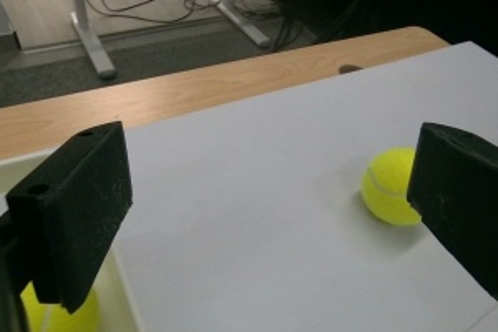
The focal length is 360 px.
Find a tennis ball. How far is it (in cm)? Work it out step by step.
Pixel: (387, 175)
Endpoints: (385, 152), (392, 223)
Size in pixels = √((392 - 385)² + (223 - 152)²) = 71 px
Actual size ≈ 5.9 cm
Distance from the camera = focal length × actual size / size in pixels = 360 × 5.9 / 71 = 29.9 cm
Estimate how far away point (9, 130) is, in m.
0.366
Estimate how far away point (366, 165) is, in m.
0.373
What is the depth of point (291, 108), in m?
0.420
